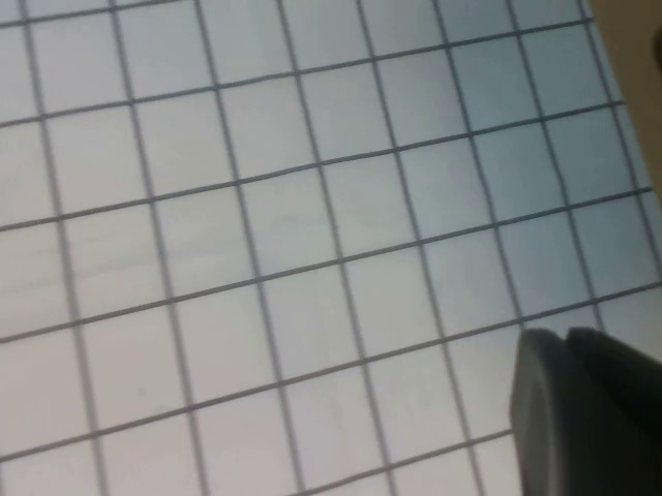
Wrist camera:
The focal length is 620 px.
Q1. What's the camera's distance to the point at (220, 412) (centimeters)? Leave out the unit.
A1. 28.6

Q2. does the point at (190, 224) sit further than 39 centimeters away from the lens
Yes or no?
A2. No.

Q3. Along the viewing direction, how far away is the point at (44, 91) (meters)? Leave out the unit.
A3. 0.302

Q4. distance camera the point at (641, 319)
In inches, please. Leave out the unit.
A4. 12.5

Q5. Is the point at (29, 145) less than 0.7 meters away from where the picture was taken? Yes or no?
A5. Yes.

